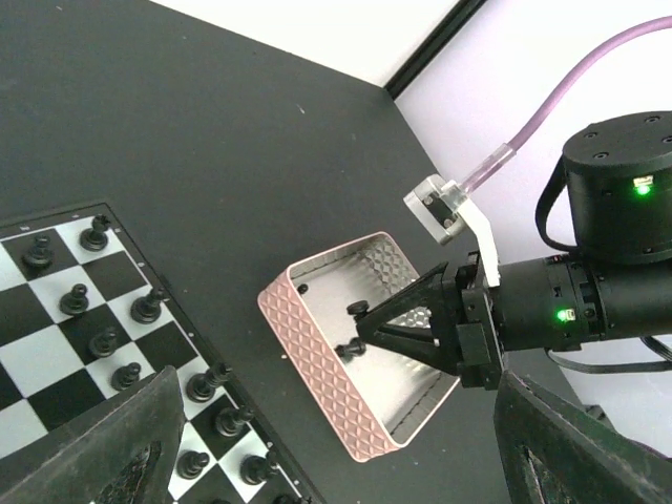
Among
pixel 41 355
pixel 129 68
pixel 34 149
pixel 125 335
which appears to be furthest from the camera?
pixel 129 68

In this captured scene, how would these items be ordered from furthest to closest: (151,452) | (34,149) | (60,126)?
(60,126) → (34,149) → (151,452)

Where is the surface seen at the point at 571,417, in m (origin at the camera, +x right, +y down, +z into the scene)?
(0.040, 0.027, 0.069)

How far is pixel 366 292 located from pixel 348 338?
0.236ft

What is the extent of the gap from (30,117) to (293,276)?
248 millimetres

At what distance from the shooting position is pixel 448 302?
0.258 meters

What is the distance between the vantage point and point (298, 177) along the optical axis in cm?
50.4

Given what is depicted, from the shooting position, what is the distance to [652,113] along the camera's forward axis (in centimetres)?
20.5

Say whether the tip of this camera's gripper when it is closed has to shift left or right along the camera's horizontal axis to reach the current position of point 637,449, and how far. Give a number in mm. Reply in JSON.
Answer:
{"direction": "right", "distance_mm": 43}

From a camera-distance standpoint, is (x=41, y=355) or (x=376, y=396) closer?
(x=41, y=355)

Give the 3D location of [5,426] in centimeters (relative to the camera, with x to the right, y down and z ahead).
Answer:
(-16.8, 8.7, 20.6)

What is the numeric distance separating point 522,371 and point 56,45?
0.671m

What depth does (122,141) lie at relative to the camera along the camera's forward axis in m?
0.368

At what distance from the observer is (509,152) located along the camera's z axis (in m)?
0.231

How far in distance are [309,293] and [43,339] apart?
22.3 cm

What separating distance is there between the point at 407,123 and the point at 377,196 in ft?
1.183

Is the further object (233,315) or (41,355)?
(233,315)

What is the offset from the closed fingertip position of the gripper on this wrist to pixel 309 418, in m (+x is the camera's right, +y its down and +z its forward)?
(-0.024, 0.100, 0.239)

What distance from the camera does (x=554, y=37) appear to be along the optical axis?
2.221 ft

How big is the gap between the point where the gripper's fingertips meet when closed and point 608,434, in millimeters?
53

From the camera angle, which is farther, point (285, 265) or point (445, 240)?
point (285, 265)

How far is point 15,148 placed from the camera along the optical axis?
11.92 inches

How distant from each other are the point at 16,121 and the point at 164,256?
0.152 m

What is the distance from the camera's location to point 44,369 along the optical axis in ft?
0.751

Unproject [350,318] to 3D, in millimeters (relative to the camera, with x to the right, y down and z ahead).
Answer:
(13, 66, 425)

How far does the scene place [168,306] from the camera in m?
0.295

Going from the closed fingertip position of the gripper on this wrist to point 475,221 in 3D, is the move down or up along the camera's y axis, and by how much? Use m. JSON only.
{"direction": "up", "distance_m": 0.053}
